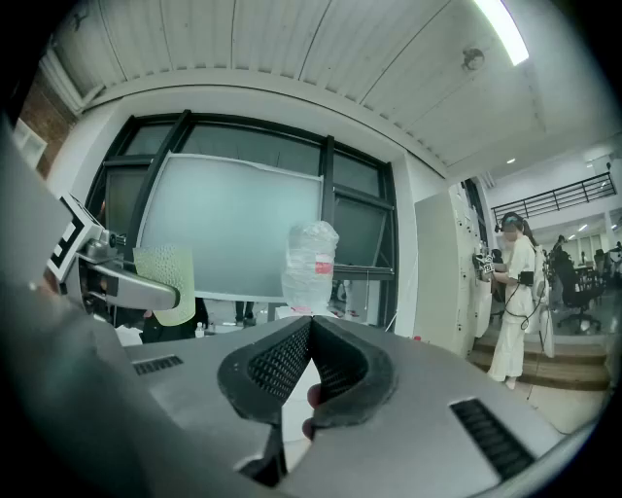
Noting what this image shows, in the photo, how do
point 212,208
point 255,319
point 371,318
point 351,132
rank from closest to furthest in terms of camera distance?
point 212,208, point 255,319, point 351,132, point 371,318

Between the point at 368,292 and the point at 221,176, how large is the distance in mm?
2183

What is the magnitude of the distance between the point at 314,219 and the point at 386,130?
145.1 cm

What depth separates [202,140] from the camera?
1.155 m

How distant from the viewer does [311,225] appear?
717 mm

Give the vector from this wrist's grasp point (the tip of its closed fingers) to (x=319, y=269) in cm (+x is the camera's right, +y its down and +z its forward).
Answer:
(3.7, 6.8, 58.6)

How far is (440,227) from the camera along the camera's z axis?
1113 millimetres

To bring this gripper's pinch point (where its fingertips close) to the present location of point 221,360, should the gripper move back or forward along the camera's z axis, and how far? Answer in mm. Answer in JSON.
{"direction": "back", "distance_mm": 64}

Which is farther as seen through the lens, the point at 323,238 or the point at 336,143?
the point at 336,143

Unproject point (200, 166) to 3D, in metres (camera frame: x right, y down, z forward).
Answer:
(-1.079, -0.748, 1.106)

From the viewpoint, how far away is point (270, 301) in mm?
1167

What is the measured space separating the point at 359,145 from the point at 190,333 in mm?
2601

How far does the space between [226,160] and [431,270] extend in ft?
7.311

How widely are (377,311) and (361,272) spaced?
716 mm

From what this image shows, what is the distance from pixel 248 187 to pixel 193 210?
20.97 inches

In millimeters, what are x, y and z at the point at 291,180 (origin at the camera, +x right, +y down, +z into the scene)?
(-218, -640, 1382)

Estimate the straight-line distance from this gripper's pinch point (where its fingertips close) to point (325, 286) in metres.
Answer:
0.608

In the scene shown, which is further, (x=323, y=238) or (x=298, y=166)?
(x=298, y=166)

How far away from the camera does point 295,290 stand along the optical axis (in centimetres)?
66.9

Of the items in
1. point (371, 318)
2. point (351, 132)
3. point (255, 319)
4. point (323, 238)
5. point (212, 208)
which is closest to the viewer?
point (323, 238)

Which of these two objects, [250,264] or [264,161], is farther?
[264,161]

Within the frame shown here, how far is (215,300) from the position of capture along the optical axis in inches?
45.91

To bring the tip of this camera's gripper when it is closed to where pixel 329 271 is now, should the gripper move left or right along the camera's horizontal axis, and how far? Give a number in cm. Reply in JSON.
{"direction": "right", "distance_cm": 9.3}

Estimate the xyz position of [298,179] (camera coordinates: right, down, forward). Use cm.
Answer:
(-14.4, -66.3, 141.3)

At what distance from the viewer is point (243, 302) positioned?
4.047 ft

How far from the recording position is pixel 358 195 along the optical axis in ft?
4.916

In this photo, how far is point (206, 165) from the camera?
3.696ft
